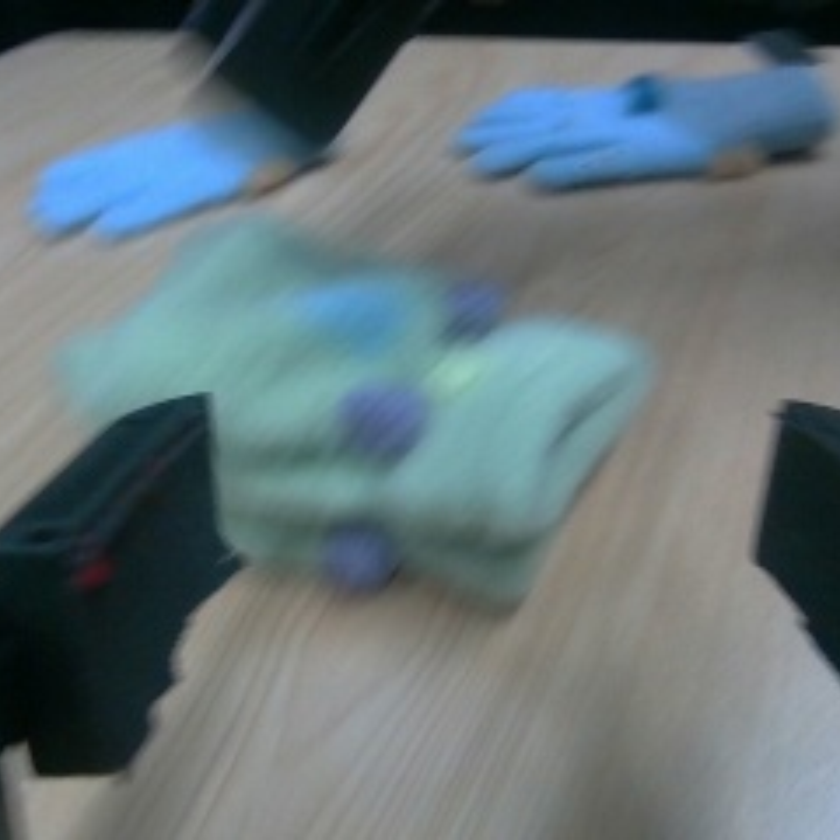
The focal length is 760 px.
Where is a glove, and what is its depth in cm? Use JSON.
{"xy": [645, 131], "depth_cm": 28.5}
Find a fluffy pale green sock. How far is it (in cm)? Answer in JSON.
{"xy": [418, 428], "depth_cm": 15.1}
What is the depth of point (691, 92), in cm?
30.0
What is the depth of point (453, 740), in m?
0.13
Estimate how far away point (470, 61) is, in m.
0.39
